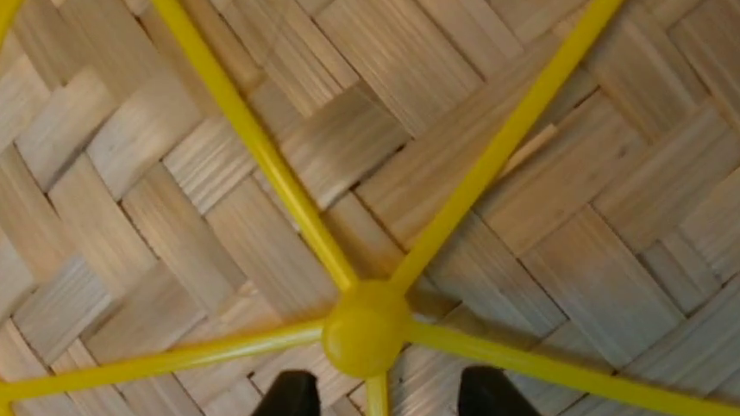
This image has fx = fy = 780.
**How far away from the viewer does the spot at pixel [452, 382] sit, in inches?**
I'd say 6.0 in.

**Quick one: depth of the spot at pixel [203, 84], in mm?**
150 mm or so.

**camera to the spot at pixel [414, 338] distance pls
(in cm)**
That's 14.3 cm.

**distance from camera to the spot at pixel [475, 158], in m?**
0.142 m or so.

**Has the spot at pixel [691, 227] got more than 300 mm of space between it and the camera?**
nope

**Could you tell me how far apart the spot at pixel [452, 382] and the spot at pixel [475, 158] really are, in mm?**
Roughly 45 mm.

